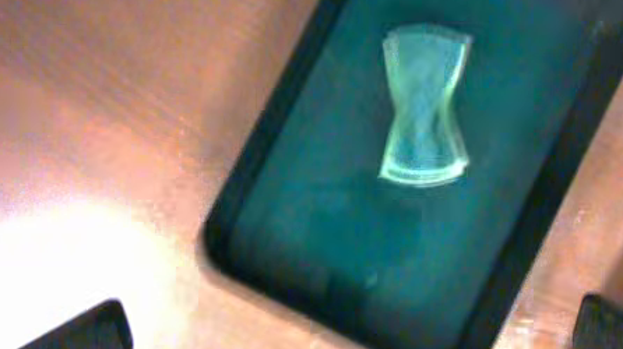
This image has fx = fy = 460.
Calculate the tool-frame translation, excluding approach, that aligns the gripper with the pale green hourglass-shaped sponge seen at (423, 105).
right by 4.3 cm, down by 2.2 cm
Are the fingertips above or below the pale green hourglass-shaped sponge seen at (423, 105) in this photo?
below
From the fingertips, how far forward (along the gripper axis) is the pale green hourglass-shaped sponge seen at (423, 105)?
20.3 cm
